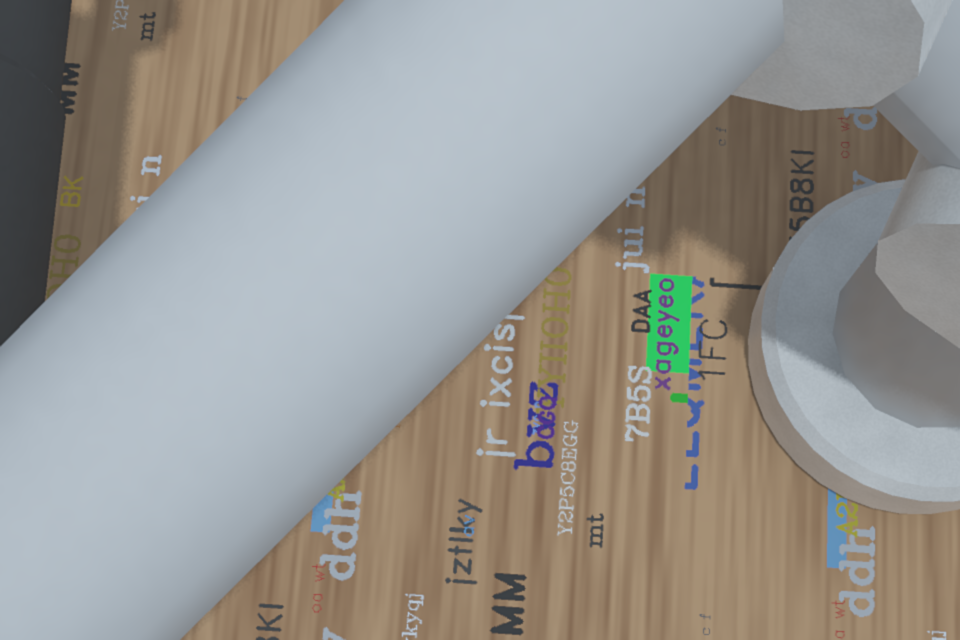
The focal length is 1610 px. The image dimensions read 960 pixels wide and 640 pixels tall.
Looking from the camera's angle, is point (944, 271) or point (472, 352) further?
point (472, 352)

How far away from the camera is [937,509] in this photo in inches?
20.89

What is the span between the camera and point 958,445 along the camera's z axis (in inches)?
20.30

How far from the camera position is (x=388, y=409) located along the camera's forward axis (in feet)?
0.972

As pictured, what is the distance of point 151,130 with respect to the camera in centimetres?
58.2

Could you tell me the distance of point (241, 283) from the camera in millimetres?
278

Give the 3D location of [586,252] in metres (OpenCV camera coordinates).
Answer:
(0.038, -0.024, 0.569)

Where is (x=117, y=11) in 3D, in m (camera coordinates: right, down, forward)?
(-0.133, -0.114, 0.594)

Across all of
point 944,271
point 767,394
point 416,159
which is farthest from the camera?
point 767,394

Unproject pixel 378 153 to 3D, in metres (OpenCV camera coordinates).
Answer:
(-0.017, -0.029, 0.277)

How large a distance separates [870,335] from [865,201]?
0.228 feet

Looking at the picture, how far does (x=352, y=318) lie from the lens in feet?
0.919

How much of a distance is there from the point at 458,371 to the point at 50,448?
28.5cm

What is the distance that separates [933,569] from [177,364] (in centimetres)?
34.0

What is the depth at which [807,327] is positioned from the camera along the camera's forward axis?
1.725 feet

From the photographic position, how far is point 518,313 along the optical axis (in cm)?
56.3

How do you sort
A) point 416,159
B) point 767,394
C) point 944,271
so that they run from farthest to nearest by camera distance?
1. point 767,394
2. point 944,271
3. point 416,159

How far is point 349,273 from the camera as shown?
278mm

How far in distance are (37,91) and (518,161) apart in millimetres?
123

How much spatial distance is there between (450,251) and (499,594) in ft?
0.909

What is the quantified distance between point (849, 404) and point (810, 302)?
3.6 cm

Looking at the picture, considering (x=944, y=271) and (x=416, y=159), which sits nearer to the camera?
(x=416, y=159)
